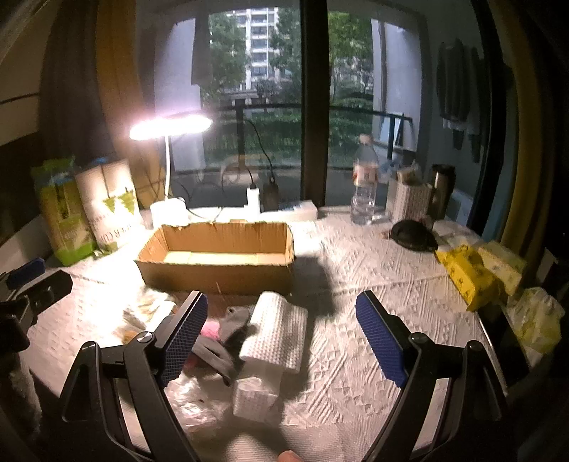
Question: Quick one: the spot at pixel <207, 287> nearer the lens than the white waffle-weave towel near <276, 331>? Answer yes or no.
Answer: No.

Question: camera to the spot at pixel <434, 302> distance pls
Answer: 287 millimetres.

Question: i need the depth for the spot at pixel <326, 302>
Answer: 318 millimetres.

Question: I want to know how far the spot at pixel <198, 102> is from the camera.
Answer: 559 millimetres.

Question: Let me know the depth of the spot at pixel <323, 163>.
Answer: 617 millimetres.

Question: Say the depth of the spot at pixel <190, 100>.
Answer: 550 millimetres.

